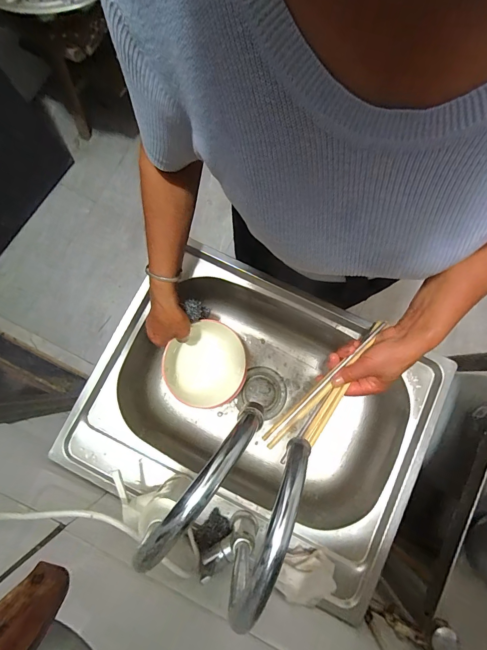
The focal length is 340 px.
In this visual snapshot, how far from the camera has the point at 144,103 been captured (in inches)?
11.87

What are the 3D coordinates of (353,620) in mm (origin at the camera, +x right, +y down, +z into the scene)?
(162, 436, 501)

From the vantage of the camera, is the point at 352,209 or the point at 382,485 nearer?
the point at 352,209

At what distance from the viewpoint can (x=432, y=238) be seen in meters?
0.279

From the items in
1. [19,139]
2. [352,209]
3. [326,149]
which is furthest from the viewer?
[19,139]

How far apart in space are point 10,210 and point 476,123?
5.326ft

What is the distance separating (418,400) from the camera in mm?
566

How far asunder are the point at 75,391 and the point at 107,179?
2.971 feet

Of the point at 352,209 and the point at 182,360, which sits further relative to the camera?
the point at 182,360

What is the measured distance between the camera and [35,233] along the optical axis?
1.421m

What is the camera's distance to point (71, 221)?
4.710ft

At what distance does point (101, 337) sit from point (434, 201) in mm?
1300

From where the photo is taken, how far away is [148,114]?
0.314 meters

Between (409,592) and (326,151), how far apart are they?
2.867 feet

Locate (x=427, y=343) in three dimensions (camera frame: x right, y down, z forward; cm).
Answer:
(21.6, 2.1, 39.8)

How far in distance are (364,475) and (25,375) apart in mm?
1269

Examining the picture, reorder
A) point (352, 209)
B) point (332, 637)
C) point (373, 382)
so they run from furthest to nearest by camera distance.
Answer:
point (332, 637)
point (373, 382)
point (352, 209)

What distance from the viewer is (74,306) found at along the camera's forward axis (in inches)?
54.27

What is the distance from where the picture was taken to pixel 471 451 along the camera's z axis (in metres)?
0.740

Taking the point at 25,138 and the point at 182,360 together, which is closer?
the point at 182,360

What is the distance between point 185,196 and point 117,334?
0.258 meters

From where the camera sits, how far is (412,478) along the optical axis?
1.743 feet

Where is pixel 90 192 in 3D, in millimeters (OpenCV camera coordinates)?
(-661, -572, 1466)
